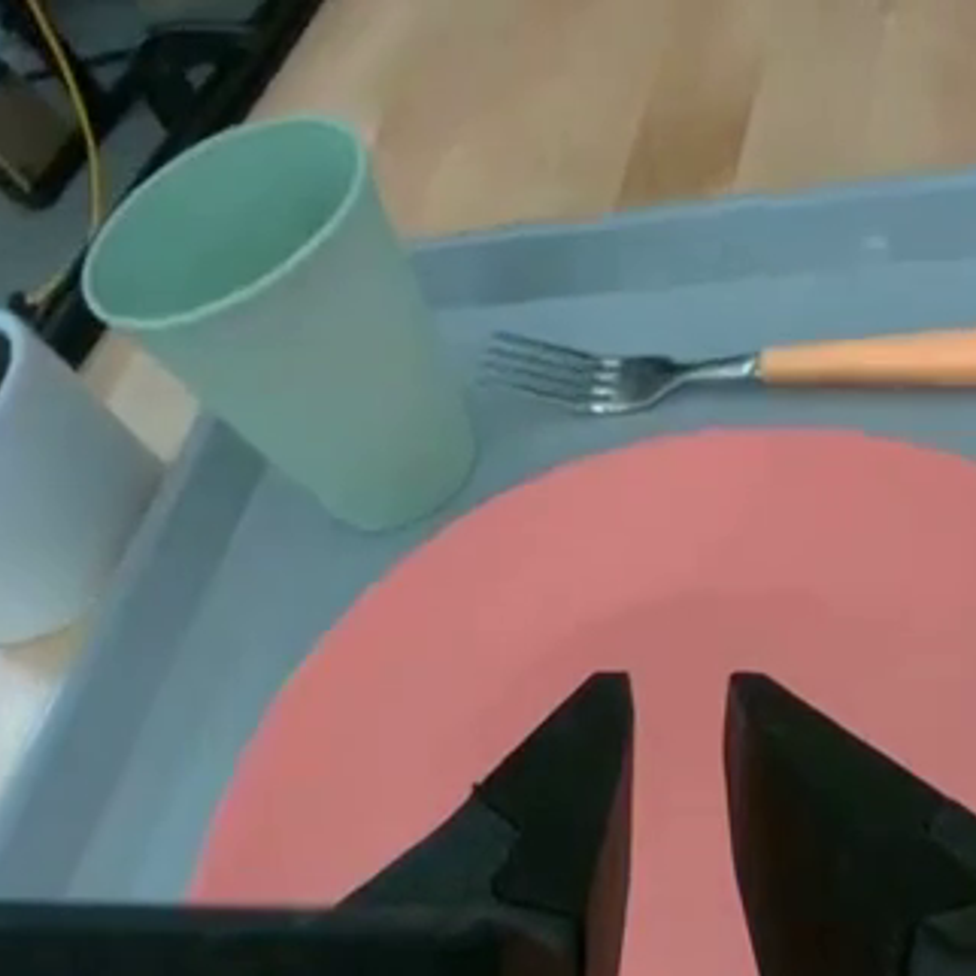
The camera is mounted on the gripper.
Do you know how wide the mint-green cup seen at [286, 304] is?
Answer: 6.8 centimeters
How far from the camera would you say the mint-green cup seen at [286, 304] is?
Answer: 24.1 centimeters
Okay, and how long is the mint-green cup seen at [286, 304]?
Answer: 11.6 centimeters
